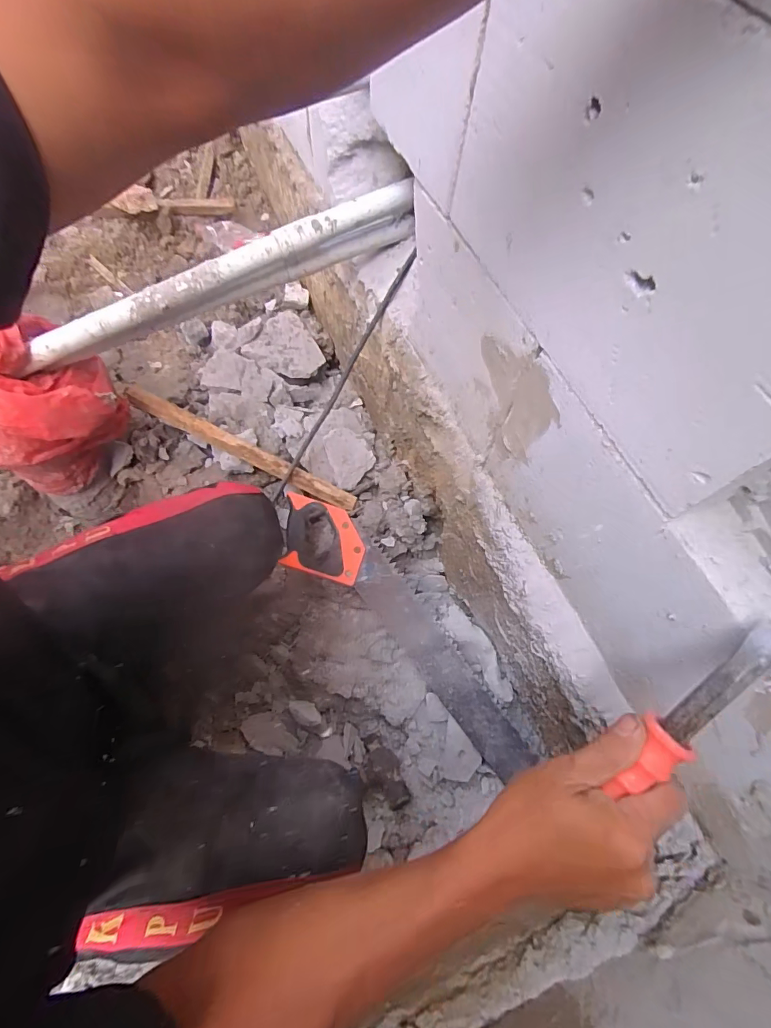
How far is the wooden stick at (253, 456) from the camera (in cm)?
72.6
